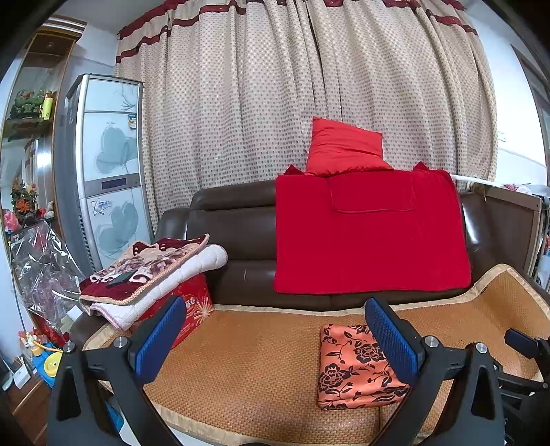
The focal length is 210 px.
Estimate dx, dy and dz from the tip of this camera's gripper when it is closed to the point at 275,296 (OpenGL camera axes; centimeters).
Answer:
(0.9, -21.4, -69.3)

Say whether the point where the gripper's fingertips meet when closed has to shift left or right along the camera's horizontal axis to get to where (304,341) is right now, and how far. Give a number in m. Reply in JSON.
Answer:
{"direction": "right", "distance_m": 0.094}

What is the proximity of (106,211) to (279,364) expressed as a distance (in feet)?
3.883

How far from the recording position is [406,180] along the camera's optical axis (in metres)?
0.794

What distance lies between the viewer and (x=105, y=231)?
941mm

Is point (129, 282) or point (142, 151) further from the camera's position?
point (142, 151)

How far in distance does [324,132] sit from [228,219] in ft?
2.227

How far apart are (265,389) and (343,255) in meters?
0.579

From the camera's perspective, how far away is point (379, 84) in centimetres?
90.5

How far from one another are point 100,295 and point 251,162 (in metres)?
0.981

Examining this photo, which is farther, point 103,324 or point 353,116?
point 353,116

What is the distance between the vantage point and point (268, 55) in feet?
2.992

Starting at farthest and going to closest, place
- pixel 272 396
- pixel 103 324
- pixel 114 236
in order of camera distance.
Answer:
pixel 114 236 > pixel 103 324 > pixel 272 396

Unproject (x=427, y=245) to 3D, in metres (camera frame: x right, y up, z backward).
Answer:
(0.657, -0.043, -0.723)

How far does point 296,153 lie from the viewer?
1.060 m

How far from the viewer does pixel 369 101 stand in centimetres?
98.5

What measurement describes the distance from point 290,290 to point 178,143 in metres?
1.103

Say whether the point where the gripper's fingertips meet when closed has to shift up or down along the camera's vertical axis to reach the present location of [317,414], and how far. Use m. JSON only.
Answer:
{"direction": "down", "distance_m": 0.362}

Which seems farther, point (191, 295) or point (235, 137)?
point (235, 137)

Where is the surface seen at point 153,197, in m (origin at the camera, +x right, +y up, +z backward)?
(-0.799, 0.253, -1.239)

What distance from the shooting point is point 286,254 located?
0.869 meters

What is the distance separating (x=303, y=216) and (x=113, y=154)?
3.838 ft

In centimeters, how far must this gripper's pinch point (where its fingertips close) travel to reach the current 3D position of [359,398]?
43.6

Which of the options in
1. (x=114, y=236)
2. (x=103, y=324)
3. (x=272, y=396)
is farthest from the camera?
(x=114, y=236)

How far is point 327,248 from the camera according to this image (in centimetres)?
83.6

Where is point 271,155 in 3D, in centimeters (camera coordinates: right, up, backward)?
(-0.7, 43.3, -110.2)

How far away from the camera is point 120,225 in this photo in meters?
1.038
